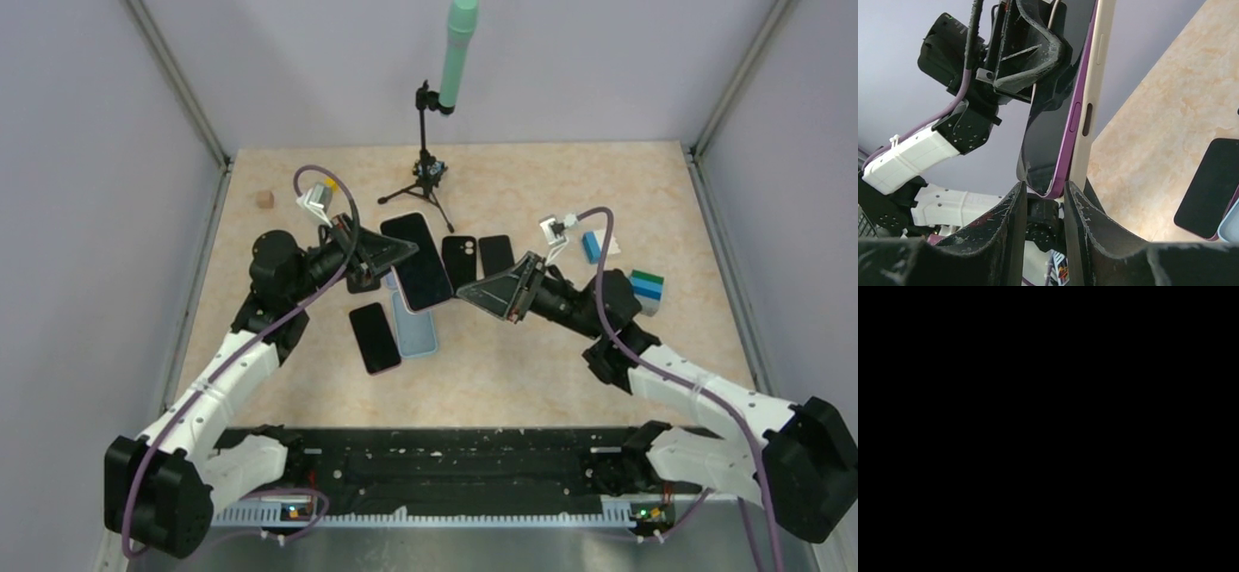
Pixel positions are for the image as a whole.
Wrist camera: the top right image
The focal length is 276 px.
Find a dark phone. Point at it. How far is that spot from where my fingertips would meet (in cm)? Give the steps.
Where the fingertips would meet: at (1046, 185), depth ~ 14.9 cm
Dark phone: at (1216, 185), depth ~ 37.6 cm
Forward = object depth - fingertip depth = 37.6 - 14.9 = 22.7 cm
Right of the fingertips ~ 22.9 cm
Down from the fingertips ~ 3.1 cm
Straight-line distance = sqrt(forward**2 + right**2 + down**2) = sqrt(22.7**2 + 22.9**2 + 3.1**2) = 32.4 cm
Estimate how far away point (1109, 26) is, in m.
0.158
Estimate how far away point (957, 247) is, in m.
0.065
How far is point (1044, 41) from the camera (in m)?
0.199
